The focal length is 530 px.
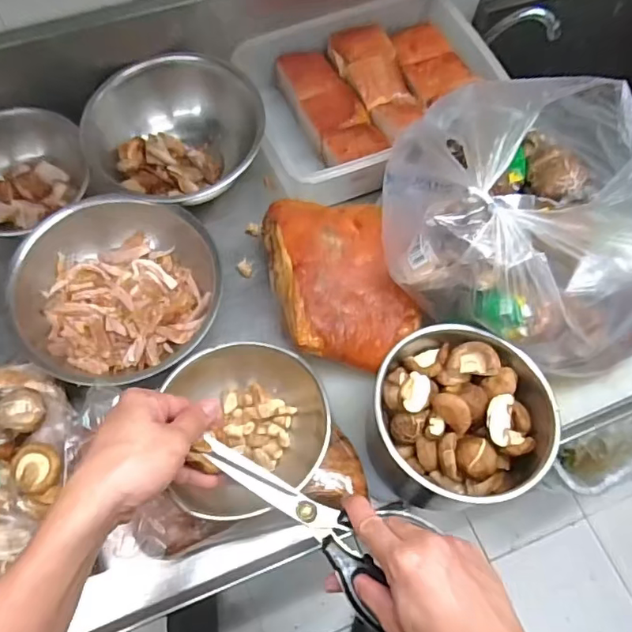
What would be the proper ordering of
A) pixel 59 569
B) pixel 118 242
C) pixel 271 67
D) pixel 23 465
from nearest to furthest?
pixel 59 569 < pixel 23 465 < pixel 118 242 < pixel 271 67

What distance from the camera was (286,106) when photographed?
823mm

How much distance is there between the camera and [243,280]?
716mm

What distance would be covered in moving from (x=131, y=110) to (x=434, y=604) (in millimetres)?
690

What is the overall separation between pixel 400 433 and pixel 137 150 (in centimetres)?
52.4

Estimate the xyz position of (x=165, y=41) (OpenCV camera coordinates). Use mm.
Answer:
(-234, -424, 843)

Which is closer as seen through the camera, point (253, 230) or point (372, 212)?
point (372, 212)

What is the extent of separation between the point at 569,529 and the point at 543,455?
1.09m

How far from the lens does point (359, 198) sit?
2.470 ft

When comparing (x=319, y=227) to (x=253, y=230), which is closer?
(x=319, y=227)

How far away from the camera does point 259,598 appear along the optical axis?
4.123 feet

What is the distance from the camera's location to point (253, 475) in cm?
44.3

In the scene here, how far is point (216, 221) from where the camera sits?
2.447 ft

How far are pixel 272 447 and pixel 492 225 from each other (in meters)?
0.31

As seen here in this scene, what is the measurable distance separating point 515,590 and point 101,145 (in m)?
1.38

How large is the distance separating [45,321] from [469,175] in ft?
1.69

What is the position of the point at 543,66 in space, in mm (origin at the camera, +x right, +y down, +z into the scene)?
(492, -538, 1207)

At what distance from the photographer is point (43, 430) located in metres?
0.55

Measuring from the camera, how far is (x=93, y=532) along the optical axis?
0.34 m

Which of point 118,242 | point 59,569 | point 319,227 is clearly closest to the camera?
point 59,569

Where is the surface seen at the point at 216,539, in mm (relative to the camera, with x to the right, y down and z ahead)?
(-103, 231, 530)

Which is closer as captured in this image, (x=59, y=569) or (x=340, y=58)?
(x=59, y=569)

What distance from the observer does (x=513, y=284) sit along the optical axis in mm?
523
